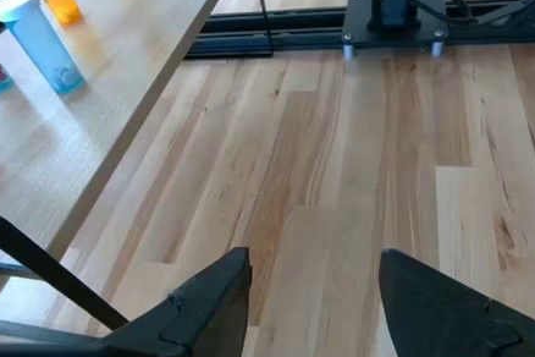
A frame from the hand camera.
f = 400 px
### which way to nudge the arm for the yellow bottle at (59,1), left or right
Left.

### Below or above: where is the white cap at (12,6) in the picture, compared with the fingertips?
Above.

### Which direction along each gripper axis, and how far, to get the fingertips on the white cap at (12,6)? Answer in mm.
Left by 174 millimeters, up by 84 millimeters and forward by 162 millimeters.

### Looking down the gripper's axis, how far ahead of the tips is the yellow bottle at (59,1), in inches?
11.0 inches.

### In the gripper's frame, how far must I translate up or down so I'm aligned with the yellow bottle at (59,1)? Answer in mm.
Up by 100 millimeters.

